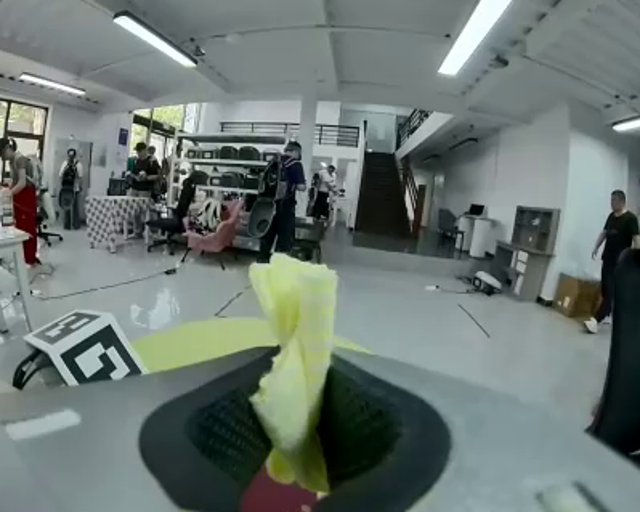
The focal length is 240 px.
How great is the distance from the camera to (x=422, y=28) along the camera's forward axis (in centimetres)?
160.9

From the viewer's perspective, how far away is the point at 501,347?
1734 mm

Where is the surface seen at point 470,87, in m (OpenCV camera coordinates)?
(2.118, -2.228, 2.522)

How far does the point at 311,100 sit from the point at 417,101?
1619 millimetres

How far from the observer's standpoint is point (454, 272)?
11.737 ft

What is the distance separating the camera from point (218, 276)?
256.2cm

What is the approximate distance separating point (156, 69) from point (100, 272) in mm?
2982

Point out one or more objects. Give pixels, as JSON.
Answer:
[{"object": "cloth", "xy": [297, 328]}]

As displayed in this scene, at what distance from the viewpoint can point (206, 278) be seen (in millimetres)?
2461

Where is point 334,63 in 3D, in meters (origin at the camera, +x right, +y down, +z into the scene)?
(0.204, -2.273, 2.320)

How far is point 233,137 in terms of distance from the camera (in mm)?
3124

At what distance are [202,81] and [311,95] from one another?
185.0 cm

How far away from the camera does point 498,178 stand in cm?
367.5

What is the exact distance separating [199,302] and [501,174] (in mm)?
4925

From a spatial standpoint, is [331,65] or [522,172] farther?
[522,172]

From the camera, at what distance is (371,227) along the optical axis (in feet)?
17.54

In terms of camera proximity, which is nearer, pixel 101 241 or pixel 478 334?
pixel 478 334

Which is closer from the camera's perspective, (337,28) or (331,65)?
(337,28)
